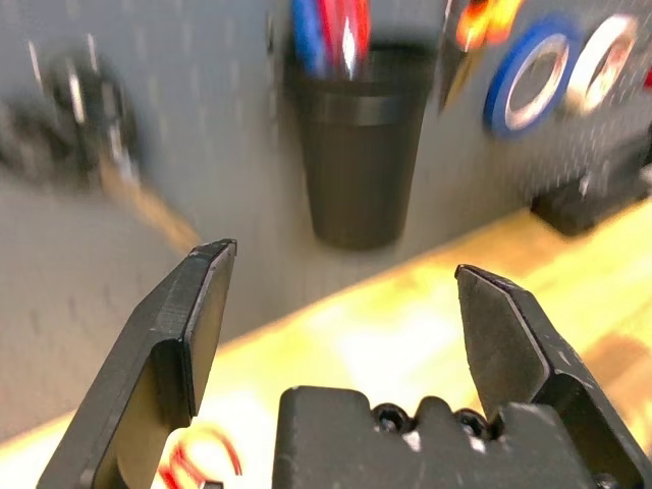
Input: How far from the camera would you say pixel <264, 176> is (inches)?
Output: 12.1 inches.
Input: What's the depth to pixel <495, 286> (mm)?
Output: 102 millimetres.
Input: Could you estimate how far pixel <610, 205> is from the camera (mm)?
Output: 545 millimetres.
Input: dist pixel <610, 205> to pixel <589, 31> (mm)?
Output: 264 millimetres.
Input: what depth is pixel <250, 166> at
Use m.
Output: 0.295 metres.
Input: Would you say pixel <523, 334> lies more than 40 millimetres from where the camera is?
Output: Yep.
